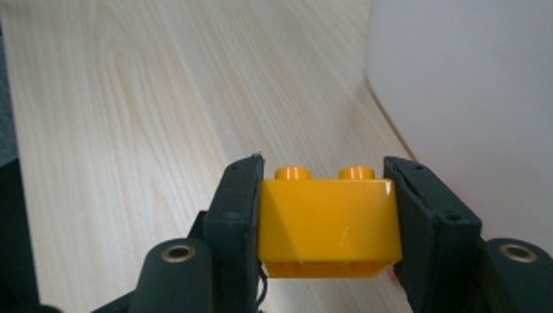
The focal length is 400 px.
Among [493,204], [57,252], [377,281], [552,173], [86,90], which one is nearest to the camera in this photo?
[552,173]

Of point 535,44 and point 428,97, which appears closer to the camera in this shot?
point 535,44

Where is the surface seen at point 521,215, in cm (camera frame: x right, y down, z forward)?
(8.2, 2.0, 12.9)

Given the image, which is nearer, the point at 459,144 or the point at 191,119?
the point at 459,144

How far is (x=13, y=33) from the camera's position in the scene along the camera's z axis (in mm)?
279

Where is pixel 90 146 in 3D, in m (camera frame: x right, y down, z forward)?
(-0.107, -0.006, 0.230)

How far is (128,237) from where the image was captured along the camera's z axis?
0.664 ft

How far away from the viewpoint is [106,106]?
242 millimetres

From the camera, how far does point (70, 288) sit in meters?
0.193

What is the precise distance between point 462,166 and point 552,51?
2.74 inches

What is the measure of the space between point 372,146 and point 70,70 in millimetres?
197

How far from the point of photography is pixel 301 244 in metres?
0.076

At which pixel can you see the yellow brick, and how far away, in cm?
[328, 224], 7.7 cm

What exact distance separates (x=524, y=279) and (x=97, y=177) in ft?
0.694

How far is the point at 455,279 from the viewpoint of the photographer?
69mm

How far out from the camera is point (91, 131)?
23.5 centimetres

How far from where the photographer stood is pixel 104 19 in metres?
0.277

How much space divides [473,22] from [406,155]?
0.105 m
